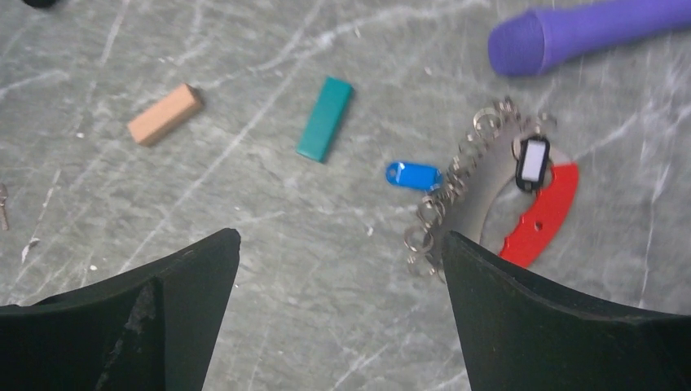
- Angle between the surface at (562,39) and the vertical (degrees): 58
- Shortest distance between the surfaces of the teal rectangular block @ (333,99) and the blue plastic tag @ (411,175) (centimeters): 5.6
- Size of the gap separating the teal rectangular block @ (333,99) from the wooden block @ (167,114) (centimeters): 11.0
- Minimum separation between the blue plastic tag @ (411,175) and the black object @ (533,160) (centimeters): 6.0
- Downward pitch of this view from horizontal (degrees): 79
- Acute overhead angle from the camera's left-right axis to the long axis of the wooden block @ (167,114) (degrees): 31
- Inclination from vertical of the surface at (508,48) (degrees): 34
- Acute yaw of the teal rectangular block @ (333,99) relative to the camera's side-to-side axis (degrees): 67
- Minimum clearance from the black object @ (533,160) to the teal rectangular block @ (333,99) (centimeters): 15.1
